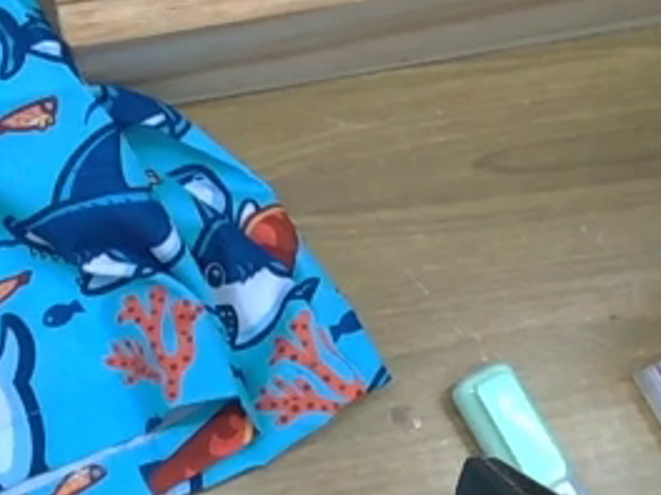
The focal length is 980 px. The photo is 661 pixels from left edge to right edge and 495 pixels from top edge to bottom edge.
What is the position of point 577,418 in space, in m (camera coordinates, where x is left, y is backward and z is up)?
(-0.087, -0.356, -0.062)

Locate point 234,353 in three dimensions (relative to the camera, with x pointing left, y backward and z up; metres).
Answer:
(0.034, -0.344, -0.038)

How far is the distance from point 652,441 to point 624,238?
77 millimetres

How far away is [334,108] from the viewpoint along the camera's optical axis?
38.7 centimetres

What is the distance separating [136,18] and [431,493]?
19.0 cm

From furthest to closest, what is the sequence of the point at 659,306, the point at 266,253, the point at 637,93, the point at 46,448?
the point at 637,93 → the point at 659,306 → the point at 266,253 → the point at 46,448

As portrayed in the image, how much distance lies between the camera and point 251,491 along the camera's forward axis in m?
0.330

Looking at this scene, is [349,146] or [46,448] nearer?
[46,448]

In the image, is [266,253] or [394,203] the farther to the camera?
[394,203]

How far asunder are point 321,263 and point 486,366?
7.0 centimetres

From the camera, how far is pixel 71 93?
0.313 meters

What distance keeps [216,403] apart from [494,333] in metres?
0.106

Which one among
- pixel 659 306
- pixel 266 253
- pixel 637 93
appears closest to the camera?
pixel 266 253

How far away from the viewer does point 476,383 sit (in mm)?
341

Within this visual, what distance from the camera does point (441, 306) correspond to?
0.364 meters

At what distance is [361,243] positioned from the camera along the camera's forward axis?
0.369 meters

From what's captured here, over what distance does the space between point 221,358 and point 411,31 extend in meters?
0.144

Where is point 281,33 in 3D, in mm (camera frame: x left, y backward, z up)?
(18, -351, 74)

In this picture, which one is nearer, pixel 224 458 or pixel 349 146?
pixel 224 458

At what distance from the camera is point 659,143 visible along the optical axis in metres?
0.401

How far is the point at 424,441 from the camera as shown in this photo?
1.133 feet

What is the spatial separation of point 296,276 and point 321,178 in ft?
0.158

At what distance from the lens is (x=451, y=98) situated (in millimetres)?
395
